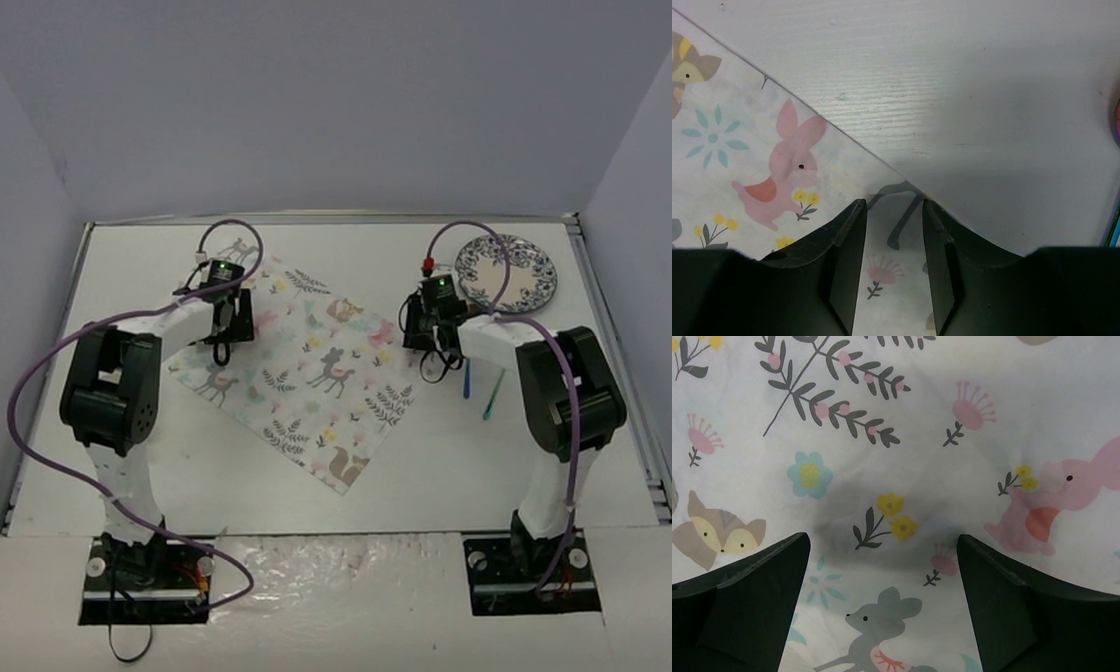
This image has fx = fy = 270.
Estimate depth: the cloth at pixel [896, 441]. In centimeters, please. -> It's roughly 13.6 centimeters from the lens.
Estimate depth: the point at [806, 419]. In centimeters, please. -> It's roughly 14.0 centimeters from the lens.
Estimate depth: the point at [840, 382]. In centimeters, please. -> It's roughly 13.3 centimeters from the lens.
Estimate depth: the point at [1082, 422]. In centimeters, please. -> It's roughly 12.1 centimeters from the lens.
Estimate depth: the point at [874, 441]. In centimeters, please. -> It's roughly 13.8 centimeters from the lens.
